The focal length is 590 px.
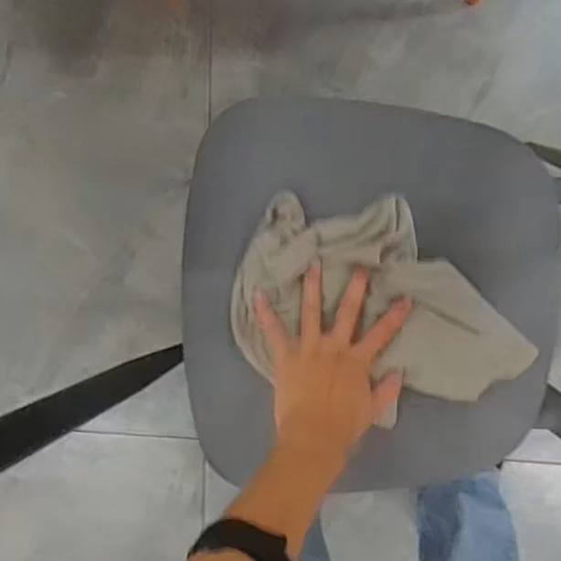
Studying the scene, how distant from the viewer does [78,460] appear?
109.4 cm

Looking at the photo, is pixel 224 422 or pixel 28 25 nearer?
pixel 224 422

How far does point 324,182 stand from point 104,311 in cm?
52.2

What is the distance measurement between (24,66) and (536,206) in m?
0.876

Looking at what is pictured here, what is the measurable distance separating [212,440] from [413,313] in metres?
0.244

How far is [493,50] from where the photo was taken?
945mm

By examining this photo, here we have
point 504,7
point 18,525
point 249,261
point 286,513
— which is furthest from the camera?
point 18,525

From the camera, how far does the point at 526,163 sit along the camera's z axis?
0.571m

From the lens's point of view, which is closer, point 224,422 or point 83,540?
point 224,422

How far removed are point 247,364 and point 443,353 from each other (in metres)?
0.197

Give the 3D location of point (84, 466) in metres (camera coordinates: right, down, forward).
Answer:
(-0.364, 0.345, 1.100)

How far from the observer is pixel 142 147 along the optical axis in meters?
0.999

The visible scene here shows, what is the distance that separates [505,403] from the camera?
637mm

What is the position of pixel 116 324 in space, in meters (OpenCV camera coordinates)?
(-0.299, 0.081, 1.081)

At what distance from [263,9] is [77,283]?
560mm

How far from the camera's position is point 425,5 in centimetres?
89.8

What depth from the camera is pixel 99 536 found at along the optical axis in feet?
3.663

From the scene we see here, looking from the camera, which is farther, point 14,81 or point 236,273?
point 14,81

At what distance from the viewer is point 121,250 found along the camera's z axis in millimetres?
1035

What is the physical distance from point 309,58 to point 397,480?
2.191 feet

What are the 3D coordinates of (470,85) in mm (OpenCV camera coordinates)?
(297, -305, 928)

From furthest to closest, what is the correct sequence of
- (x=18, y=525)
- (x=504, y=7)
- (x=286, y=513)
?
(x=18, y=525)
(x=504, y=7)
(x=286, y=513)

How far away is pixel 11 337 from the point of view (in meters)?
1.062
